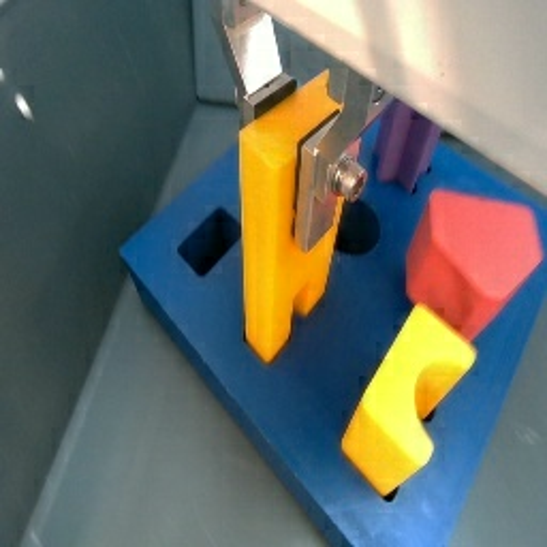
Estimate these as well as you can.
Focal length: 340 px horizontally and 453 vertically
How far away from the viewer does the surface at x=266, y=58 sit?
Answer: 12 cm.
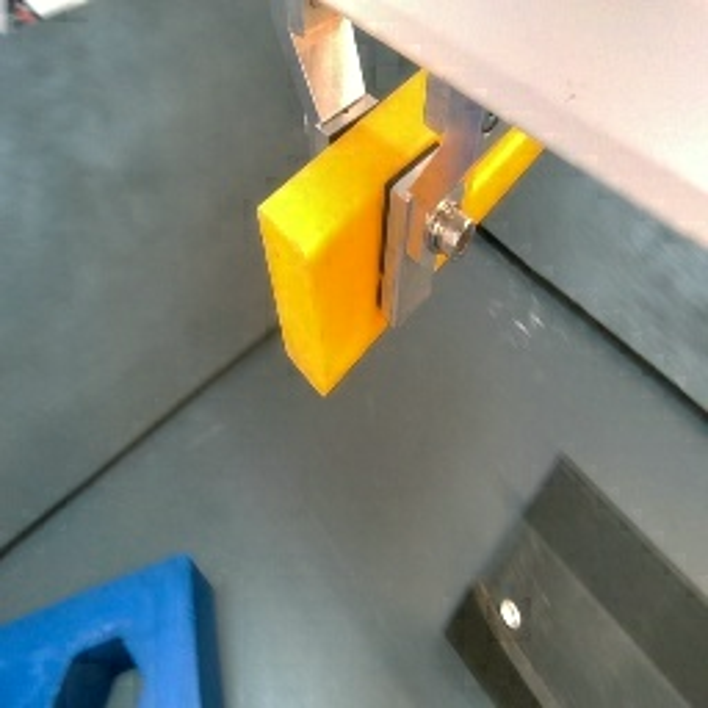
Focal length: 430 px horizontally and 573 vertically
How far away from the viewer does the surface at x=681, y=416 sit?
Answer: 32 cm.
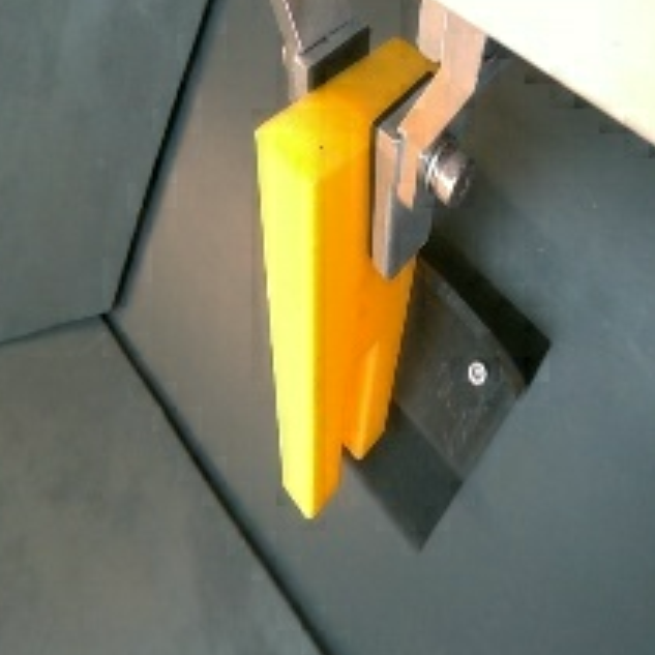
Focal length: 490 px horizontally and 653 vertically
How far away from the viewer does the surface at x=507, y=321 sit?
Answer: 24 cm.
